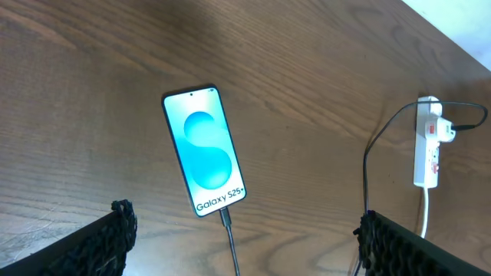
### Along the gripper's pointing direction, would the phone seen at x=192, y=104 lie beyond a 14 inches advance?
Nope

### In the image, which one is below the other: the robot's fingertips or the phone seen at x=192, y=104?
The robot's fingertips

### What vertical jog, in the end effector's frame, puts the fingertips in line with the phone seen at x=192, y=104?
2.7 centimeters down

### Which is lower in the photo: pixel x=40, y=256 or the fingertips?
Pixel x=40, y=256

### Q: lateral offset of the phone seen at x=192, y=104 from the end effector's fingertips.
6.9 centimeters left

